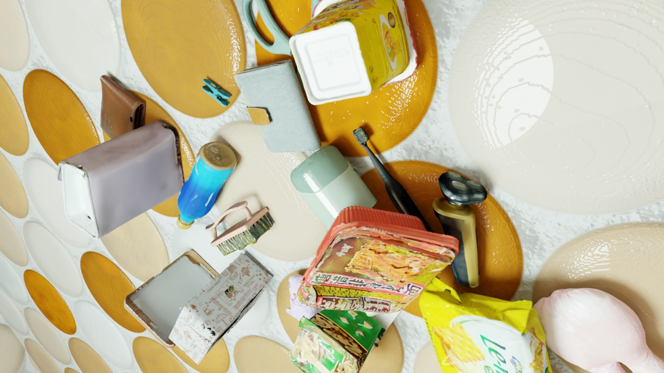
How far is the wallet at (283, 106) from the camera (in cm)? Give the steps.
Edge pixels: (265, 65), (296, 152)
Real size: about 13.2 cm
Size in the image = sqrt((296 - 265)^2 + (152 - 65)^2) = 92 px
Focal length: about 480 px
Distance = focal length * real size / size in the image = 480 * 13.2 / 92 = 68.9 cm
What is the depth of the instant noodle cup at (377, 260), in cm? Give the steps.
Edge pixels: (313, 260), (454, 259)
Real size: about 18.3 cm
Size in the image = sqrt((454 - 313)^2 + (260 - 259)^2) = 141 px
Distance = focal length * real size / size in the image = 480 * 18.3 / 141 = 62.3 cm
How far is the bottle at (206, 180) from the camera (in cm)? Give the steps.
Edge pixels: (224, 144), (182, 228)
Real size: about 16.9 cm
Size in the image = sqrt((224 - 182)^2 + (228 - 144)^2) = 94 px
Distance = focal length * real size / size in the image = 480 * 16.9 / 94 = 86.3 cm
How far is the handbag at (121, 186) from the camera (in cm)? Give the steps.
Edge pixels: (64, 207), (180, 154)
Real size: about 22.3 cm
Size in the image = sqrt((180 - 64)^2 + (207 - 154)^2) = 128 px
Distance = focal length * real size / size in the image = 480 * 22.3 / 128 = 83.6 cm
